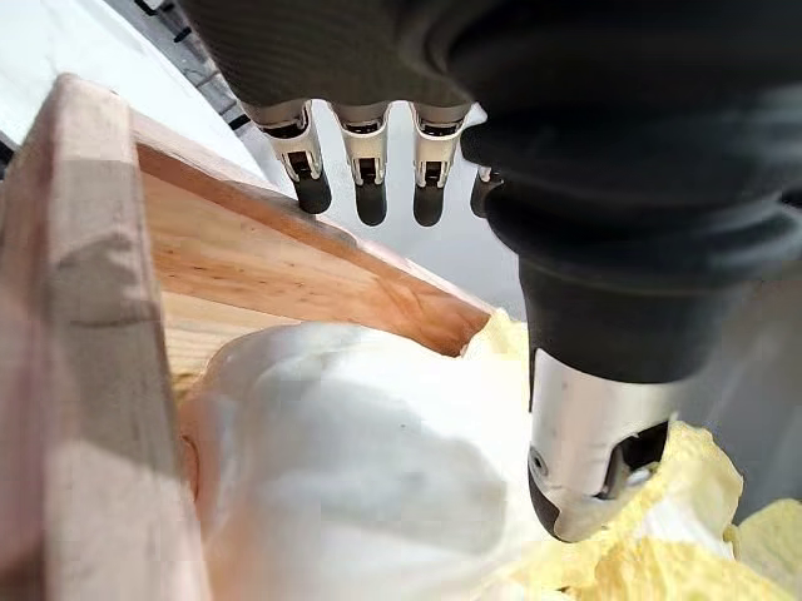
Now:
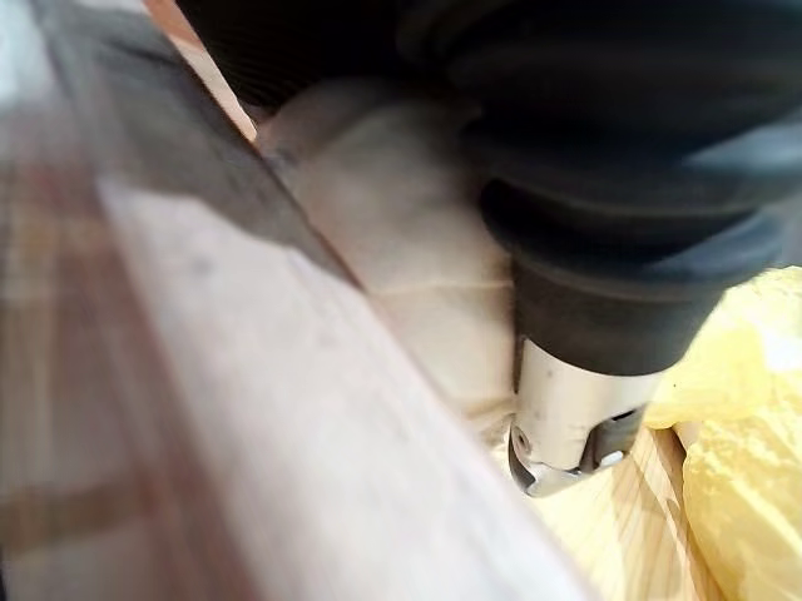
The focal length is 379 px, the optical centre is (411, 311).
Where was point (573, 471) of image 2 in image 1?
on the gripper
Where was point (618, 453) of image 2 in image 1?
on the gripper
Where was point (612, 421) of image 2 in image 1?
on the gripper
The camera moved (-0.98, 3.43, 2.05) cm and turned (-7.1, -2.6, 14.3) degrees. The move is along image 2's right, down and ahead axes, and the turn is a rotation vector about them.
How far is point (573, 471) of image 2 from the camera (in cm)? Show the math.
In image 1: it moves with the camera, so can't triangulate
Depth ≈ 8.0 cm
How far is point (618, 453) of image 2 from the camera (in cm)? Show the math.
In image 1: it moves with the camera, so can't triangulate
Depth ≈ 7.6 cm
